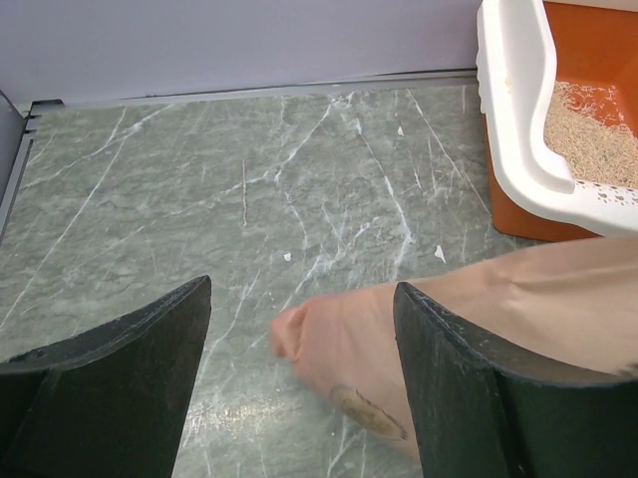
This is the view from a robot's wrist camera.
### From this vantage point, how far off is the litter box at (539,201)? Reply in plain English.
The litter box sits 36.0 cm from the camera.

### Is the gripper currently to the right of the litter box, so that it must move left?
no

